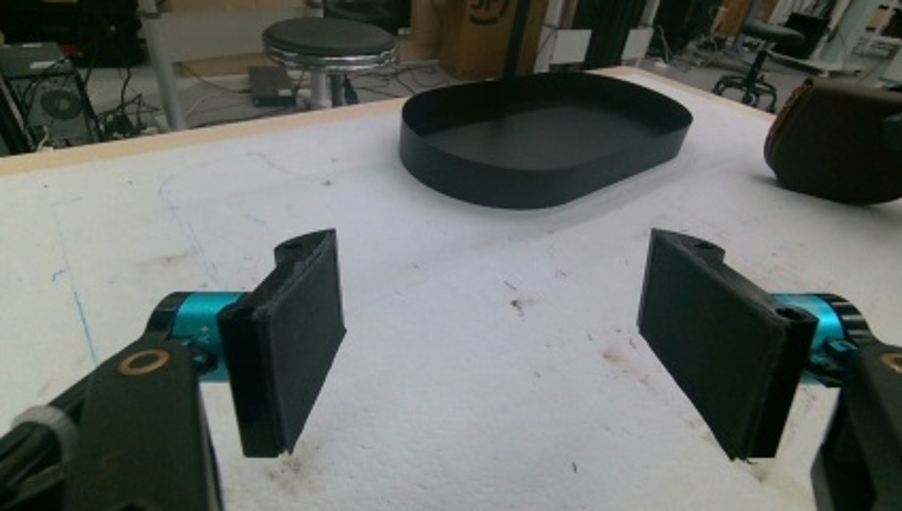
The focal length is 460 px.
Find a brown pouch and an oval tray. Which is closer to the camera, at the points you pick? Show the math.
Brown pouch: pixel (830, 145), depth ≈ 35.1 cm
Oval tray: pixel (518, 143), depth ≈ 39.8 cm
Compare the depths: 35.1 < 39.8
Closer: brown pouch
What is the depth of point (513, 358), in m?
0.207
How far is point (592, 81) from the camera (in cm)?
49.1
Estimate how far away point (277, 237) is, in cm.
25.8
